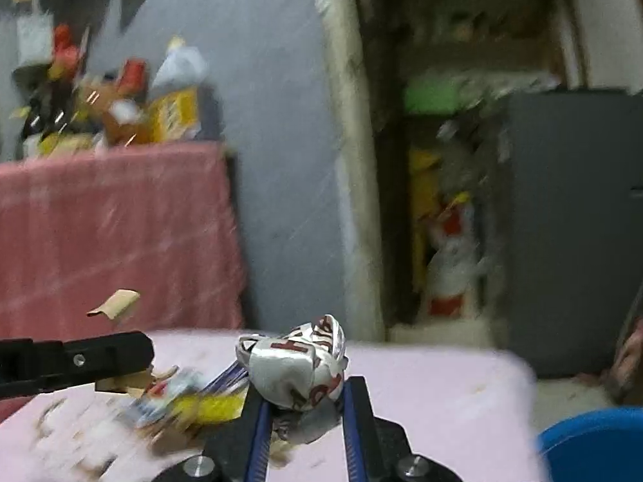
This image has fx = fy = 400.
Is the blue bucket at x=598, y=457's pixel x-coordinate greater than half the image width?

yes

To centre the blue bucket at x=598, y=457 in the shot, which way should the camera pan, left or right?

right

